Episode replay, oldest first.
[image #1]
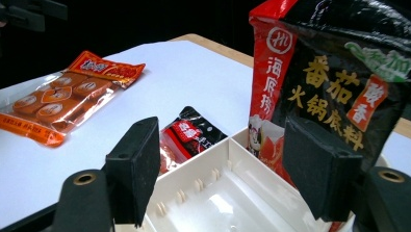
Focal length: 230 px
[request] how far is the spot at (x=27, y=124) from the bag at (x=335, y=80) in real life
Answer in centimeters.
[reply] Roughly 44.6 centimetres.
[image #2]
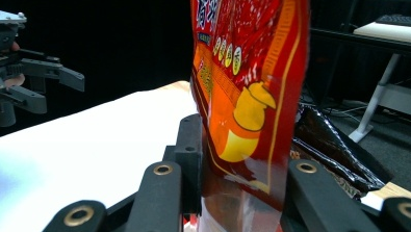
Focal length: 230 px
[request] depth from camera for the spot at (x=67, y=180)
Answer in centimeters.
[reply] I'd estimate 39.4 centimetres.
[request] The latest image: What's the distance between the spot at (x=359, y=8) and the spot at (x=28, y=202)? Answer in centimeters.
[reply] I get 179.7 centimetres.
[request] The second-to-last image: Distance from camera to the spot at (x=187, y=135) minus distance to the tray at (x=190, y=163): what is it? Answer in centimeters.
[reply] 8.8 centimetres more distance.
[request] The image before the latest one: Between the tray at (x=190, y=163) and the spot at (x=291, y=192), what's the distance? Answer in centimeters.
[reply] Around 10.5 centimetres.
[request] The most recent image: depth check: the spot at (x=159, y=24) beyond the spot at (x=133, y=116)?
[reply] yep
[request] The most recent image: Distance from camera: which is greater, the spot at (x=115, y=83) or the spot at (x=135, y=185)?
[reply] Farther: the spot at (x=115, y=83)
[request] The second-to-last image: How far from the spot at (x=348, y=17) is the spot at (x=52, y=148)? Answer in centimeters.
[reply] Close to 39.7 centimetres.
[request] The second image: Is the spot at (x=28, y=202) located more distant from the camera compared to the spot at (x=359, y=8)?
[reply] nope
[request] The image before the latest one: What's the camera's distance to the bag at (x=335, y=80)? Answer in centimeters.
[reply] It's roughly 16.3 centimetres from the lens.
